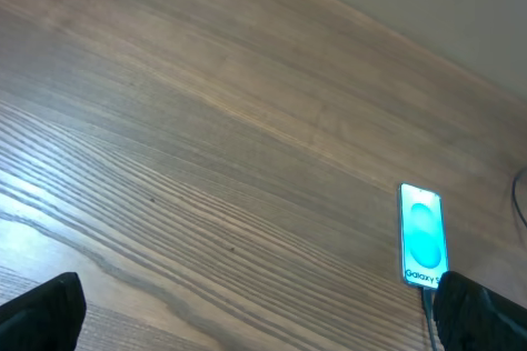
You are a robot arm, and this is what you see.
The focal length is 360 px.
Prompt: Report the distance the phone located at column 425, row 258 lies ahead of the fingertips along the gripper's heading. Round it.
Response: 30 centimetres.

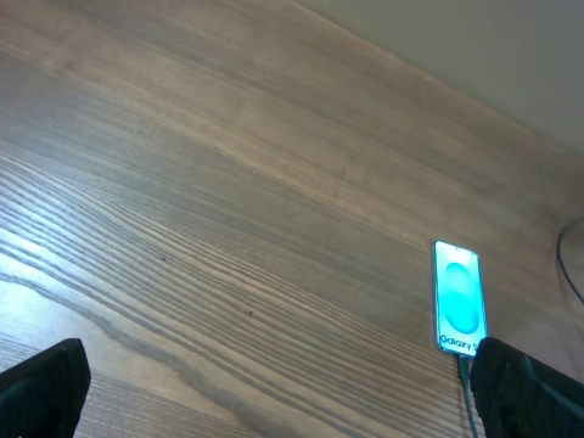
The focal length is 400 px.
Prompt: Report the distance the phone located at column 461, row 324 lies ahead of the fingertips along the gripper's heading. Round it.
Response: 30 centimetres.

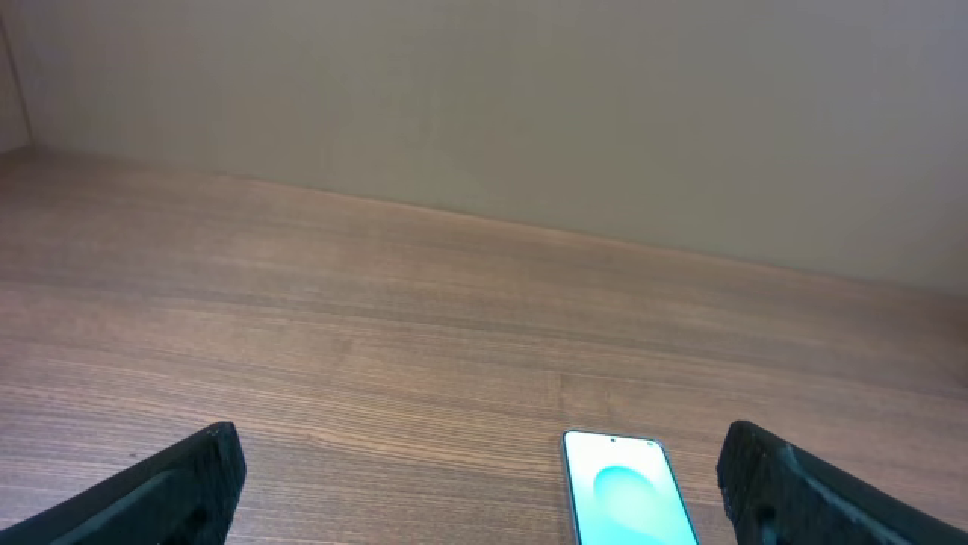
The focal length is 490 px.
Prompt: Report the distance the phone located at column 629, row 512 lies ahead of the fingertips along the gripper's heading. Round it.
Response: 12 centimetres.

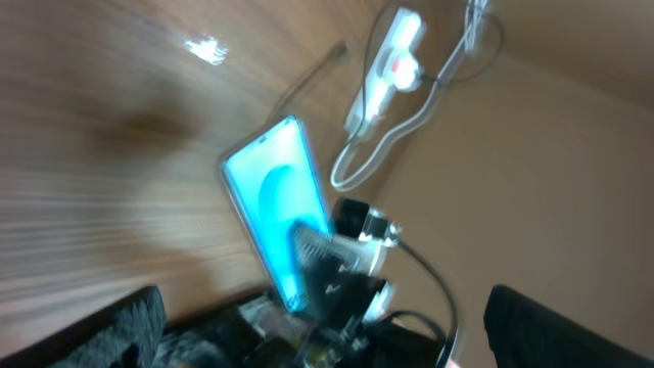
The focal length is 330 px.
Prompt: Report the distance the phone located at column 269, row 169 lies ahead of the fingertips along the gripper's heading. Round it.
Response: 15 centimetres.

